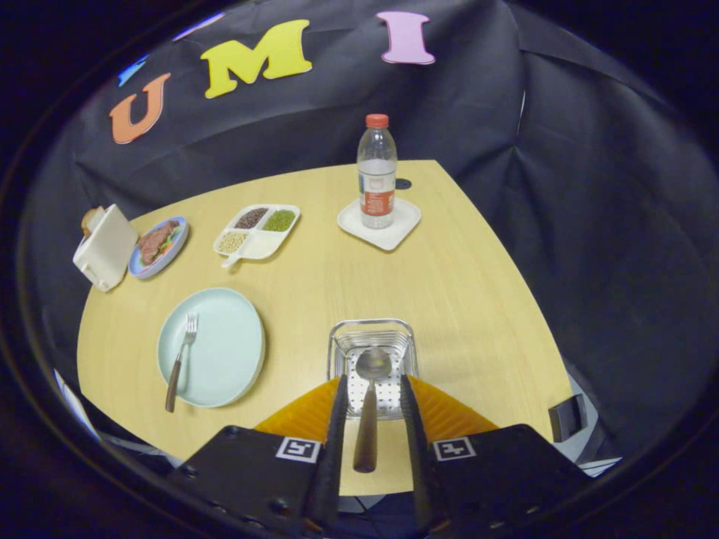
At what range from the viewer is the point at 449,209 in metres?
0.481

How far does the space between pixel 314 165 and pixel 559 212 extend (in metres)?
0.859

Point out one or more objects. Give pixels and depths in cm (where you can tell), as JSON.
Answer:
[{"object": "holder", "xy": [389, 392], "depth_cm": 23.5}, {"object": "fork", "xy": [180, 363]}, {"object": "snack tray", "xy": [258, 230], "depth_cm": 44.5}, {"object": "bottle", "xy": [377, 174], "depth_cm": 33.8}, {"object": "food plate", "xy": [159, 245]}]

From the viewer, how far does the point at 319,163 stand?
75.7cm

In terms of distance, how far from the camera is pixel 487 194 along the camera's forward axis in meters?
0.838

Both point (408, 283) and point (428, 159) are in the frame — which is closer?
point (408, 283)

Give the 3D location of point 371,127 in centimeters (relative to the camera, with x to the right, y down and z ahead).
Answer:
(1.1, -23.4, 28.9)

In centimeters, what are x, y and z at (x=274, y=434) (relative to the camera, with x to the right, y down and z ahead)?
(-3.5, 7.1, 6.6)

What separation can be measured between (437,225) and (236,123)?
731 mm

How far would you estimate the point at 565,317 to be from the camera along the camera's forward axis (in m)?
0.641

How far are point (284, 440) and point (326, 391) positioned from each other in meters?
0.056

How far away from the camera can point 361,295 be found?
350mm

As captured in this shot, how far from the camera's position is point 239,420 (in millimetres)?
222

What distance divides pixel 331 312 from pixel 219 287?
21.8cm

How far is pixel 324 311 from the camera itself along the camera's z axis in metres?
0.335

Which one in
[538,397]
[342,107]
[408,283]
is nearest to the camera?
[538,397]

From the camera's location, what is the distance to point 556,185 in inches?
21.10

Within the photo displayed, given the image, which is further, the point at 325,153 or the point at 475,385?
the point at 325,153
